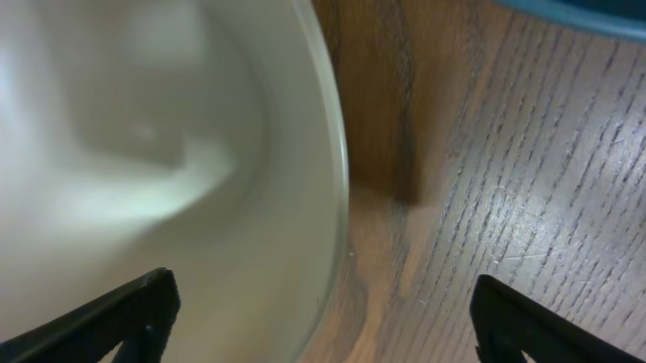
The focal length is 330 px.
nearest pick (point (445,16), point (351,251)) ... point (445,16)
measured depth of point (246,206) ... 0.129 meters
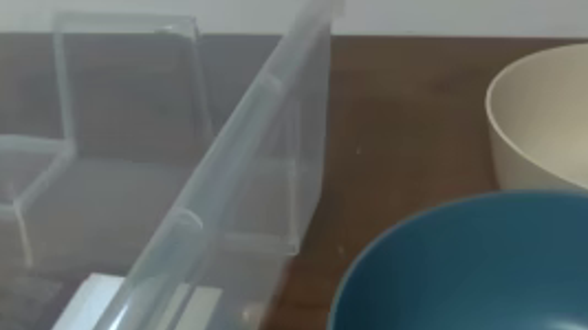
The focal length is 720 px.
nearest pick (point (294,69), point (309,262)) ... point (294,69)
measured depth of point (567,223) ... 0.294 meters
